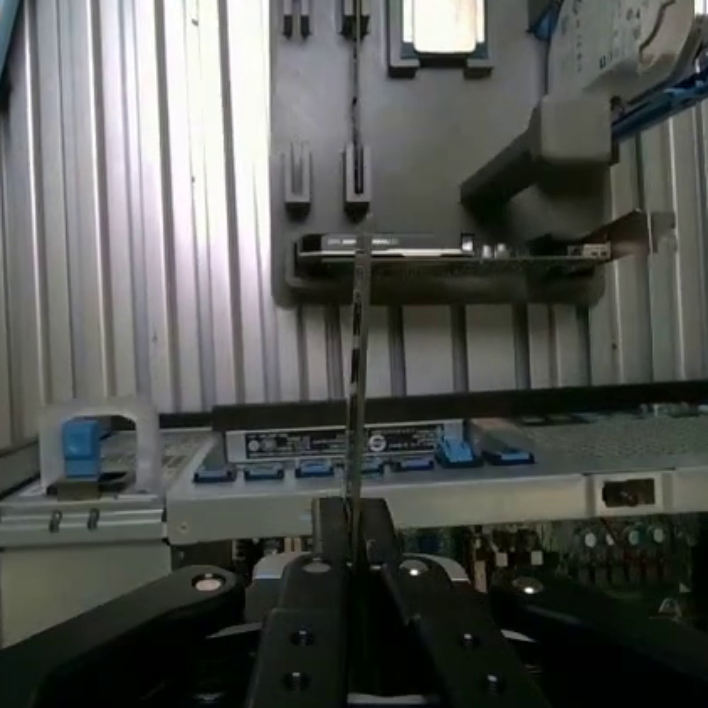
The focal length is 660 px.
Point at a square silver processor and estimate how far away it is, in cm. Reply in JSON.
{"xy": [443, 15], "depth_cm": 39.7}
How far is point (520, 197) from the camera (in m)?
0.412
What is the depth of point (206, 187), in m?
0.415
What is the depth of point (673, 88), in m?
0.288
